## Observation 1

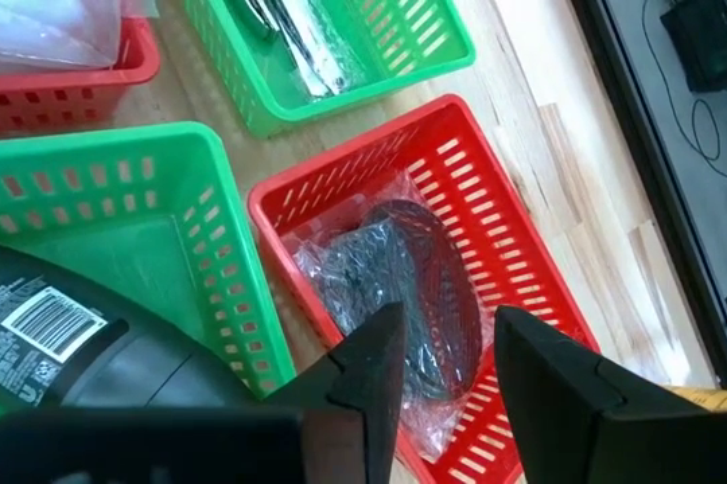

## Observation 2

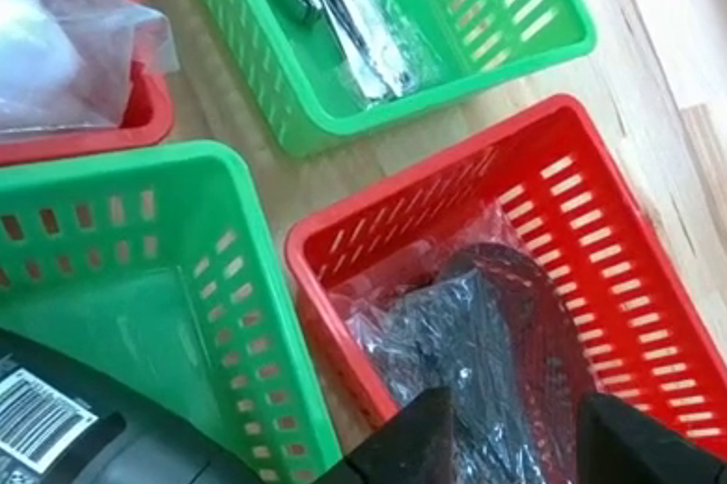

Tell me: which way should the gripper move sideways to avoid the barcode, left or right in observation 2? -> right
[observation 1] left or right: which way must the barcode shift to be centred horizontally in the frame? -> right
